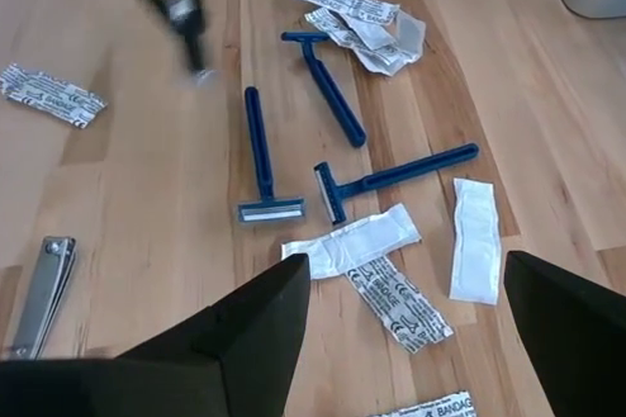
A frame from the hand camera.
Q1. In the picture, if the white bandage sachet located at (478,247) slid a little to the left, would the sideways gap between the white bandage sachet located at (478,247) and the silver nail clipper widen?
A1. No.

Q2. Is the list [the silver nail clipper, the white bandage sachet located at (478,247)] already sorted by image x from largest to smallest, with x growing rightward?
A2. No.

